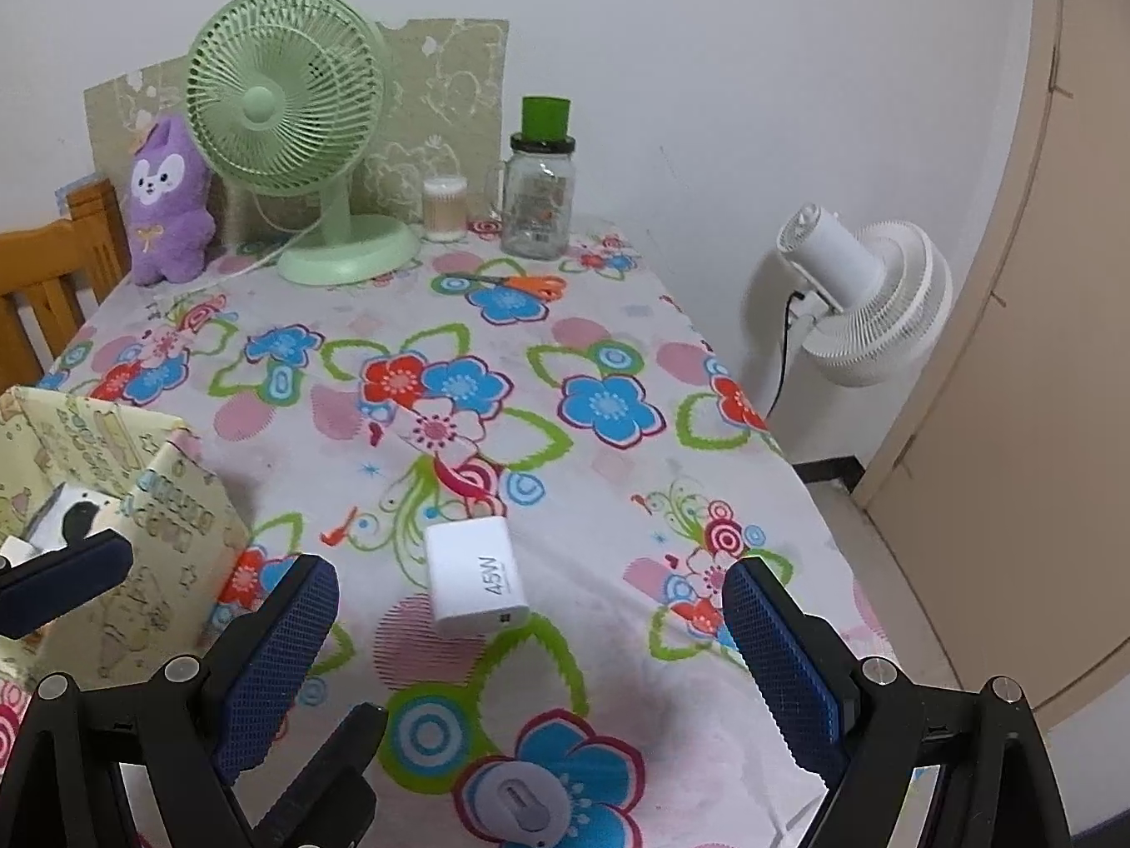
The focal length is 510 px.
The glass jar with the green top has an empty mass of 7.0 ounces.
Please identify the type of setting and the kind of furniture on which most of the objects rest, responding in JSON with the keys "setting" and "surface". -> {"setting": "indoor room", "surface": "table covered with a cloth"}
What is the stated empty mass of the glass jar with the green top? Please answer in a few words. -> 7.0 ounces
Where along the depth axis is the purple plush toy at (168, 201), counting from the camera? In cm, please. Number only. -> 46.0
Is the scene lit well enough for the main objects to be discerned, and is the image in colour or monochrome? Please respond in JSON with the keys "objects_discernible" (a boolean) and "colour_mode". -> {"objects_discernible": true, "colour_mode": "colour"}
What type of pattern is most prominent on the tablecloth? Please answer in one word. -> Floral
